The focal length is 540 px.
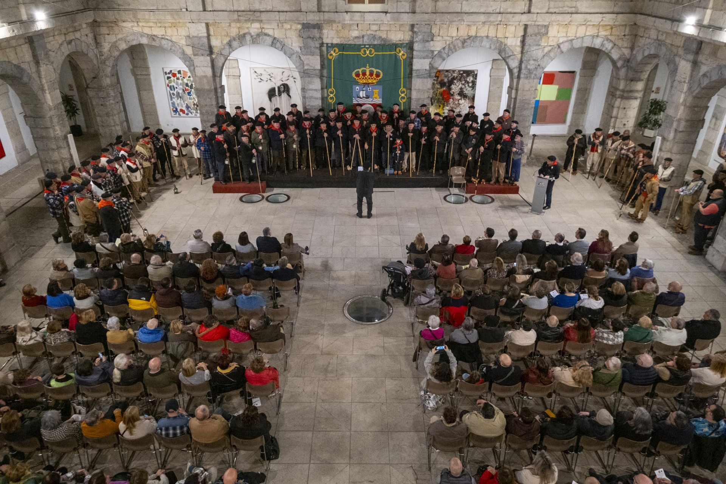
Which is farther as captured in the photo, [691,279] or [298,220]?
[298,220]

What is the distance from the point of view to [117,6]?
16.3 metres

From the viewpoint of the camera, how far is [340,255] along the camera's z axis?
12.3 metres

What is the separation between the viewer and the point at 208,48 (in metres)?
16.6

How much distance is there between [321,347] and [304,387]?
987 millimetres

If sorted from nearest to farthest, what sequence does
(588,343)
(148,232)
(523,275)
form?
1. (588,343)
2. (523,275)
3. (148,232)

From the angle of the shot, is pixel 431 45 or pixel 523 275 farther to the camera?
pixel 431 45

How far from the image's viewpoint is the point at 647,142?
19.4m

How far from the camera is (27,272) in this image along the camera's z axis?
11891 millimetres

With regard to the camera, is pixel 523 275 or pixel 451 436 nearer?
pixel 451 436

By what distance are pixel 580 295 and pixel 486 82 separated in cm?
1221

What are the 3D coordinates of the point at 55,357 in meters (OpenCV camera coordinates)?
(-5.19, 1.95, 9.08)

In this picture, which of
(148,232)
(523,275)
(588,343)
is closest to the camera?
(588,343)

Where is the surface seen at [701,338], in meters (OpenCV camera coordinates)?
(5.35, 1.52, 8.52)

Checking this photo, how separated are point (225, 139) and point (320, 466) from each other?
1020 cm

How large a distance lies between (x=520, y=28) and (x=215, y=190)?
1036 cm

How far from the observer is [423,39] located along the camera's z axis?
1639cm

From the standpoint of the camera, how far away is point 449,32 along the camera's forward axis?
16344mm

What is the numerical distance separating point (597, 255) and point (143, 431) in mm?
8724

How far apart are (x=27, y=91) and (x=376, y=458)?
13343 millimetres

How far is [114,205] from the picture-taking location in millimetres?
12227

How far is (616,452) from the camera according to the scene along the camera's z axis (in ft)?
23.8

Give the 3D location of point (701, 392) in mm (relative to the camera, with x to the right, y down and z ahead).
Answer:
(4877, 2167, 7773)
